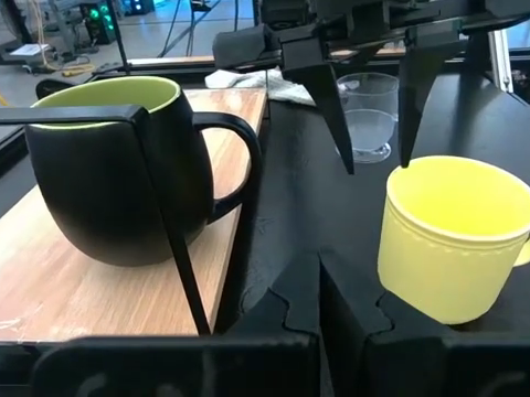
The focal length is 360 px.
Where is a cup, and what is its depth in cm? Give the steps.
Location: (368, 89)
Opposite edges: (366, 72), (382, 160)
Apparent span = sqrt((382 - 366)**2 + (160 - 72)**2) = 89 px
Real span ~ 11.2 cm
Distance = focal length * real span / apparent span = 360 * 11.2 / 89 = 45.3 cm
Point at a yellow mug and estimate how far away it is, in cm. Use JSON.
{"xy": [462, 207], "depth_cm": 25.2}
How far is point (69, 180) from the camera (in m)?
0.20
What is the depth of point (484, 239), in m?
0.19
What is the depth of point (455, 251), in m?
0.20
